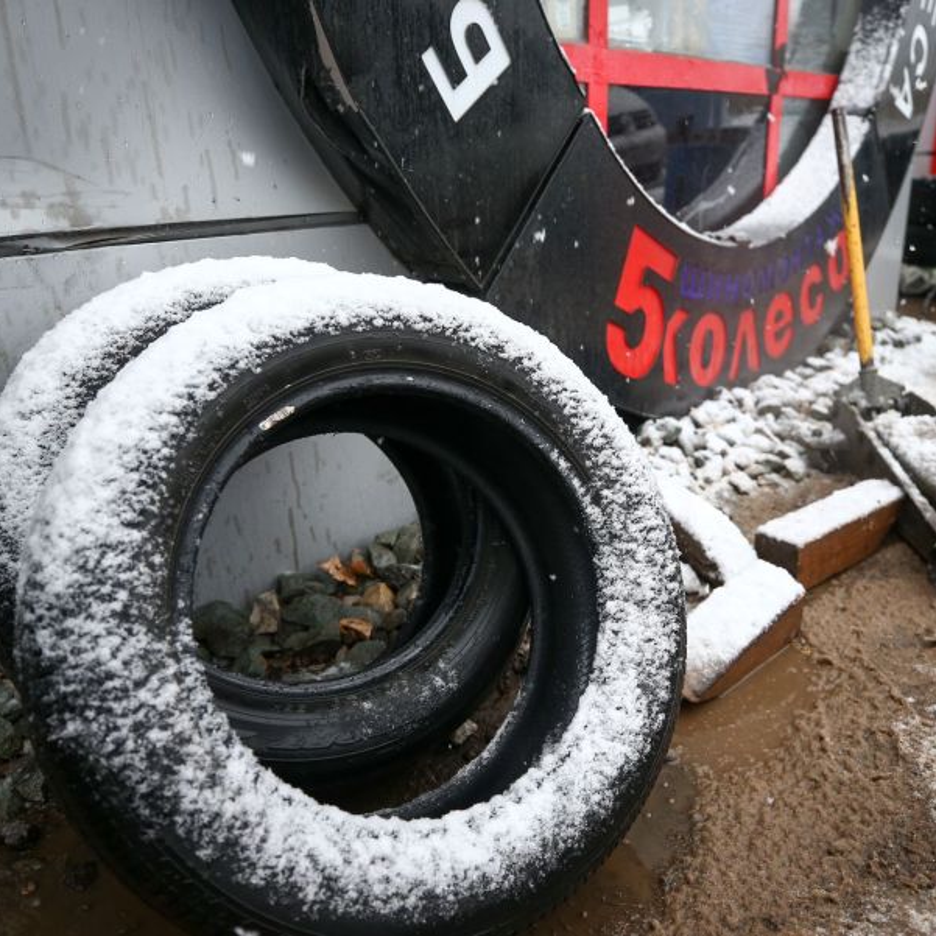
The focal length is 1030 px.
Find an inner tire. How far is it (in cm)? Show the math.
Location: (254, 707)
Opposite edges: (16, 371), (474, 703)
Size in the image = √((474 - 16)² + (703 - 371)²) = 566 px
Physical size ≈ 73.2 cm
Distance from the camera = focal length × physical size / size in the image = 1030 × 73.2 / 566 = 133.2 cm
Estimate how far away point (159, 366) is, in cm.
107.0
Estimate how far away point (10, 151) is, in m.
1.33
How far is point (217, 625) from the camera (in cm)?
159.5
